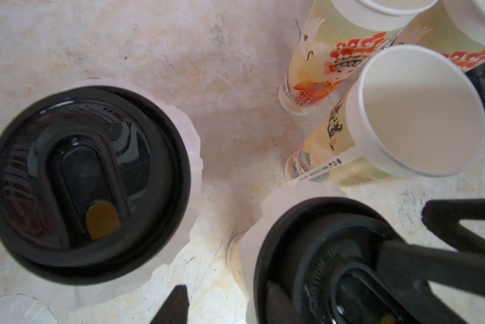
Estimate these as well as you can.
To put a marker next to the cup on the side nearest the black lid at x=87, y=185, should it go on the left or right of the cup in the photo?
(A) left (B) right
Answer:
A
To separate the cup from the black lid by inserting the gripper between them, on which side of the cup does it enter in the image, right or left?
(A) left (B) right
Answer:
A
Suppose the photo is turned upside down. Does the black lid end up nearer the top than the cup?
(A) yes (B) no
Answer:
A
Would a stick that only spans the distance from the camera to the black lid be long enough to touch the cup from the camera?
(A) yes (B) no
Answer:
B
Sliding a ruler held flat across the picture from its top edge downward, which of the black lid or the cup does the ruler reach first?
(A) the cup (B) the black lid
Answer:
A
